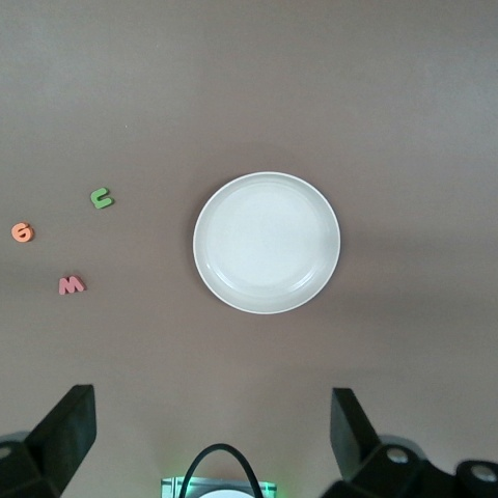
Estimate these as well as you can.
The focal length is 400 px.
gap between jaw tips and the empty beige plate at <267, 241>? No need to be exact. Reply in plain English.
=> The gap is 407mm.
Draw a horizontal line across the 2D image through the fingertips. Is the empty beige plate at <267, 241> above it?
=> Yes.
